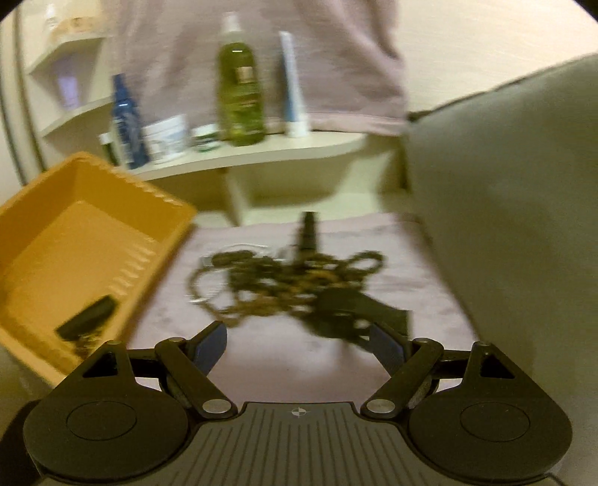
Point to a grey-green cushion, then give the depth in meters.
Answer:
[505,187], 0.152 meters

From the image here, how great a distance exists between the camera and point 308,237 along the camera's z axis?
26.6cm

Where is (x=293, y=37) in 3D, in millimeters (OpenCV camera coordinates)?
(-6, -274, 266)

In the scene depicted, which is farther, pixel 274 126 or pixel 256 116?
pixel 274 126

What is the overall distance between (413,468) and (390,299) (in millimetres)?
203

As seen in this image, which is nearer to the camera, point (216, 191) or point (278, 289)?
point (278, 289)

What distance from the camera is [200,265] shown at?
298 millimetres

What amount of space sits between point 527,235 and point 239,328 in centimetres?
23.0

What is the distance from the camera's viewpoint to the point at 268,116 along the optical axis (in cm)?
33.6

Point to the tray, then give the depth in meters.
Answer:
(75,187), 0.285 meters

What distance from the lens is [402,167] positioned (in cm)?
37.9

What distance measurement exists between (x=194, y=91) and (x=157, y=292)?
27.4 cm

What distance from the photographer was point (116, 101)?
0.29m

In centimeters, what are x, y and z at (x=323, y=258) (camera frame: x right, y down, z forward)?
(2.2, 0.1, 25.0)

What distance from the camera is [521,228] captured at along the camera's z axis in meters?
0.14

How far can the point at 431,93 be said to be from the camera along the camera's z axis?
1.049 ft

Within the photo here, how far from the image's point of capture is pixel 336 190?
0.41 metres

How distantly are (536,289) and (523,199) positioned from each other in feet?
0.20
